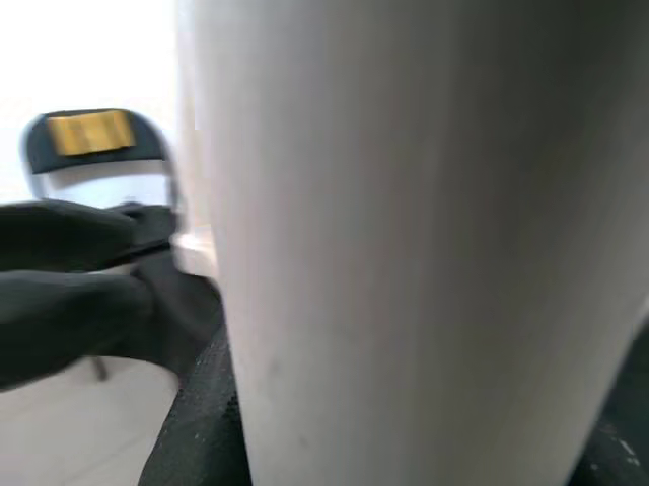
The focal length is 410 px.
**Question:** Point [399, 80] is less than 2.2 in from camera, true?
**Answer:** Yes.

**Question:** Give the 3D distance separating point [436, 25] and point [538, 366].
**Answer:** About 1.8 in.

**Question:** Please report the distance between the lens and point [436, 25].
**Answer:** About 1.6 in.

